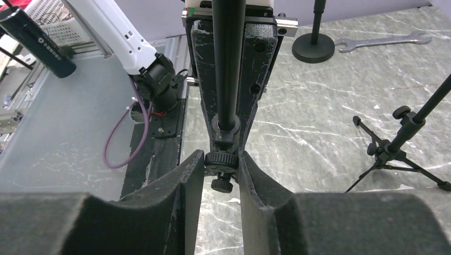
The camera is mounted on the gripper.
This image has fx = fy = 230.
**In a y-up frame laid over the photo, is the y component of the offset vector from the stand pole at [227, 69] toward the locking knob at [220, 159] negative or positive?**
negative

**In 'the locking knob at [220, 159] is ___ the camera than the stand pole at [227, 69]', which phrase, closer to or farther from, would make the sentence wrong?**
closer to

